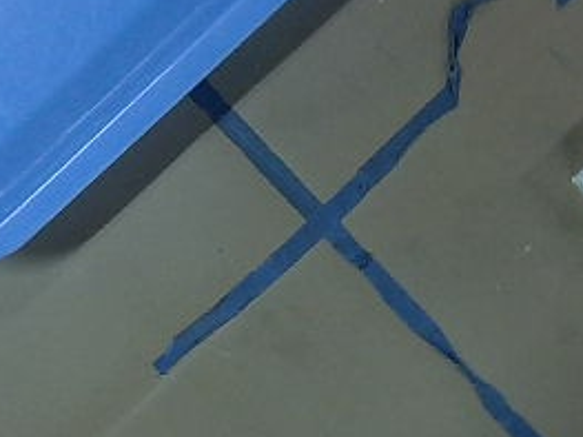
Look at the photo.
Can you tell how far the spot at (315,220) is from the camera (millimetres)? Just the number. 458
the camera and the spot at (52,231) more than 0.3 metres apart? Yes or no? yes
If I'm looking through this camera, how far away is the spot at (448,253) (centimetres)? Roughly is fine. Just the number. 46
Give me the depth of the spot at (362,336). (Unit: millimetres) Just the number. 463
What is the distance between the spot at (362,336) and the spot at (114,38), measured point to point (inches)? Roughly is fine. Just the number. 7
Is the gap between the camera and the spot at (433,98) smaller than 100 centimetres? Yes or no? yes
